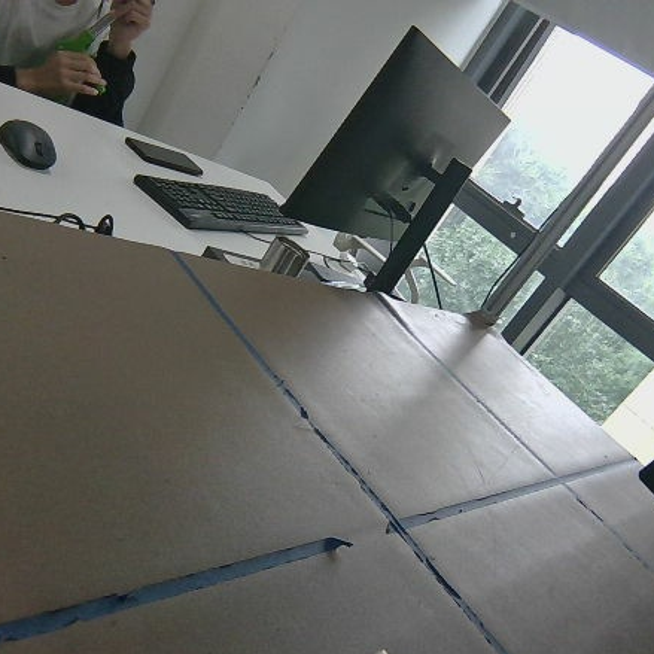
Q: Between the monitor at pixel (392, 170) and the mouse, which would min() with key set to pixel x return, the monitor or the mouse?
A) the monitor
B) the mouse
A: B
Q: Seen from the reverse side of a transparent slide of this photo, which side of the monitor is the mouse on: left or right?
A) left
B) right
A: B
